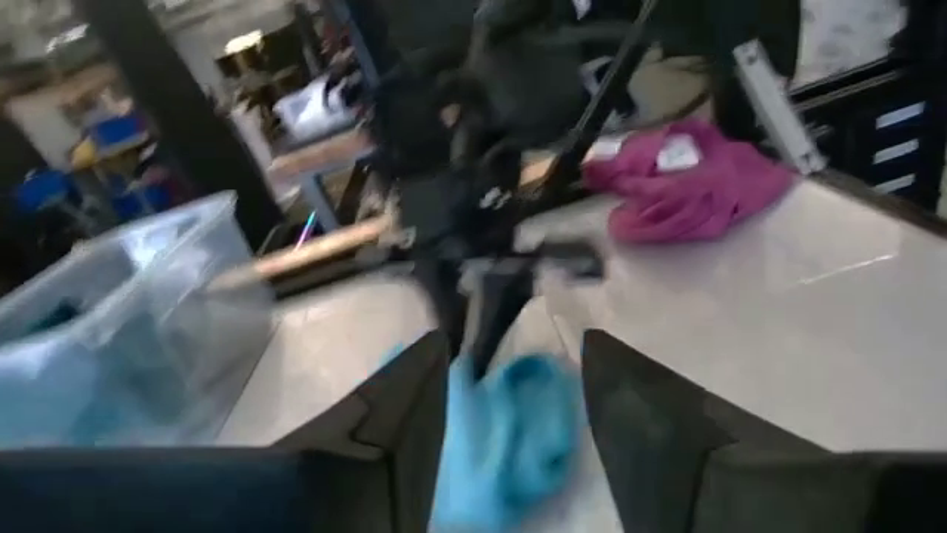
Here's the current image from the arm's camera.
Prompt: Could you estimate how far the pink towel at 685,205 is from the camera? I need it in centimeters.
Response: 40.2 centimeters

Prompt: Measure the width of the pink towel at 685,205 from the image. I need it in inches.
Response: 6.4 inches

